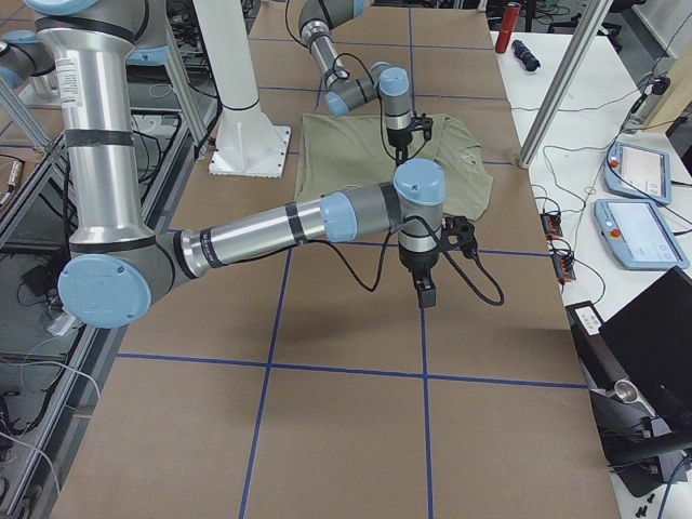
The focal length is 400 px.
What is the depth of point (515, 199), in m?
1.357
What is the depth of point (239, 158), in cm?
143.8
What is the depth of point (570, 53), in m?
1.110
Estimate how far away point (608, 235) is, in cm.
137.0
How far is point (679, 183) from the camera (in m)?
1.548
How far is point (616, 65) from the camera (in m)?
2.048
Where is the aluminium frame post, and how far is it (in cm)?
(594, 18), 102.2 cm
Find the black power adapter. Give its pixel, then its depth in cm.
(585, 319), 114.1 cm
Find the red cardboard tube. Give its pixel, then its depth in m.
(510, 17), 1.958 m
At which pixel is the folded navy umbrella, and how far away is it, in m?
(524, 54), 2.038 m
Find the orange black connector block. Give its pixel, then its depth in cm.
(550, 221), 138.0 cm
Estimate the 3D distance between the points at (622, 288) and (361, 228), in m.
1.103
